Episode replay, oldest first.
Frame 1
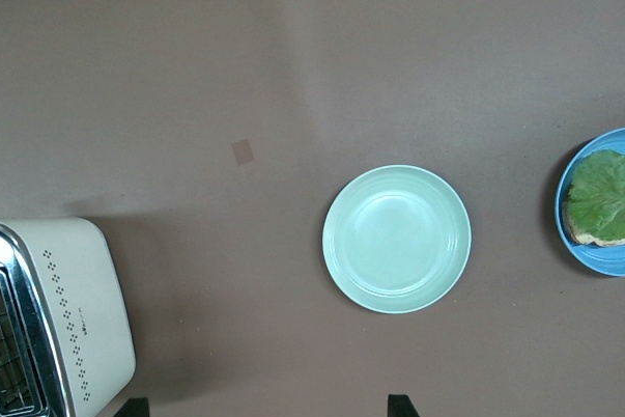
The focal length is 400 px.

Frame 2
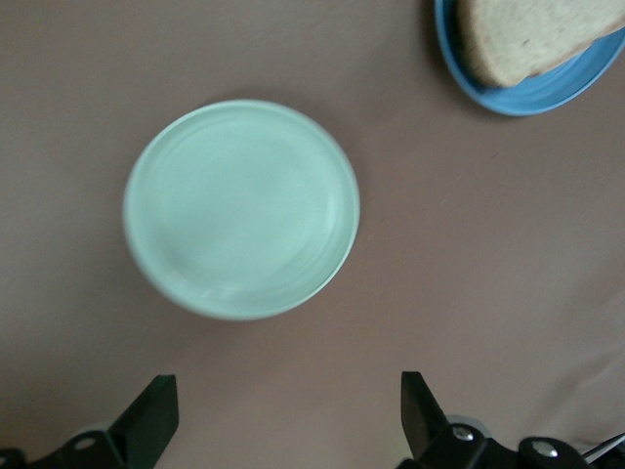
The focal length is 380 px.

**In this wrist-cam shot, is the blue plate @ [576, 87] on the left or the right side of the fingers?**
Right

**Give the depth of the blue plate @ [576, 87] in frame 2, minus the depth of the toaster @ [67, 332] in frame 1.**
-5.7 centimeters

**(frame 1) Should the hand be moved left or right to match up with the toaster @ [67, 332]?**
Left

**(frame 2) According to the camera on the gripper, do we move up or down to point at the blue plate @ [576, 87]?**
Up

